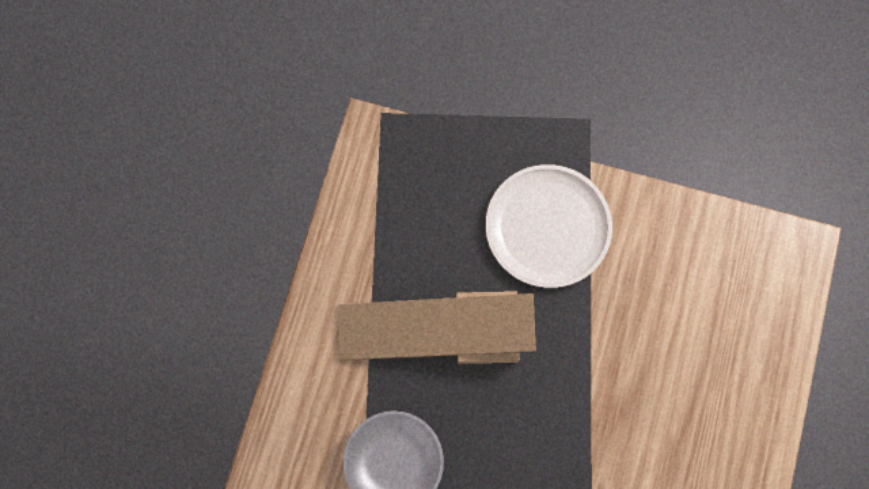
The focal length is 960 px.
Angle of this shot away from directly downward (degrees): 13
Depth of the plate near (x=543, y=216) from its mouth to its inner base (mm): 8
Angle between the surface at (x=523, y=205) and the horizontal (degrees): 0
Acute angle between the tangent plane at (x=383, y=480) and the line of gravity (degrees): 88
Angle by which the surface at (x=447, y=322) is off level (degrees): 12
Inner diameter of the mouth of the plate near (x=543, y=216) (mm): 122
